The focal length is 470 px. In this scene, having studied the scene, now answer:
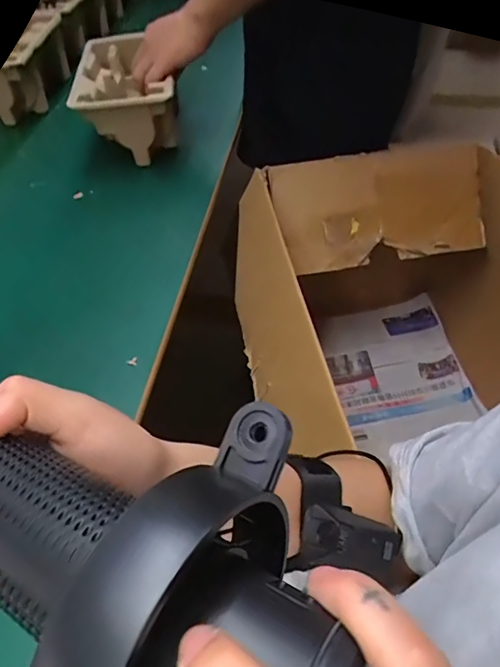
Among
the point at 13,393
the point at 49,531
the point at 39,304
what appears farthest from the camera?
the point at 39,304

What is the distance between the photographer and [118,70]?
0.697 meters

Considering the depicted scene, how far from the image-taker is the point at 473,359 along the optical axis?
3.808 feet

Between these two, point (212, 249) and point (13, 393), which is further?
point (212, 249)

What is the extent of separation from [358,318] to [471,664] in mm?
820

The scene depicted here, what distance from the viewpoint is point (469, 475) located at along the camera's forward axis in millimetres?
279

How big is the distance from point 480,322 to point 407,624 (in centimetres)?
103.7

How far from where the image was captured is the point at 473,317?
1.026 meters

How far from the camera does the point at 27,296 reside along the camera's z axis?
0.765 metres

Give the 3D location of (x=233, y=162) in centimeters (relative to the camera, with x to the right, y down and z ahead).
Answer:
(-2.9, -29.7, 82.1)

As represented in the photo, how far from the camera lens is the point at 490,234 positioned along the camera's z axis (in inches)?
30.20

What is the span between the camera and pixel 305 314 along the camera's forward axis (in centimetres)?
57.3

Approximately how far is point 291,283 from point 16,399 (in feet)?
1.466

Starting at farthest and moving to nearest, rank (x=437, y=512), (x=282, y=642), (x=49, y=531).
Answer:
(x=437, y=512), (x=49, y=531), (x=282, y=642)

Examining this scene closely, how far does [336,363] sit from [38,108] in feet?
2.357

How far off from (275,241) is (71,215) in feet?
0.979

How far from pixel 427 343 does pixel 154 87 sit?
72.2 centimetres

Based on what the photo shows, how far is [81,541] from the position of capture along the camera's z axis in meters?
0.153

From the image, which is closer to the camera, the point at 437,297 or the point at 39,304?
the point at 39,304

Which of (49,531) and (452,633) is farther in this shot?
(452,633)

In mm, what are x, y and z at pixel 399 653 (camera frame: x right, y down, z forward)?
(37, 79, 116)

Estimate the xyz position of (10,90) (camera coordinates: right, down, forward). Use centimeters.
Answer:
(-37.6, -38.2, 74.4)

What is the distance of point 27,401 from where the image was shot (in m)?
0.200
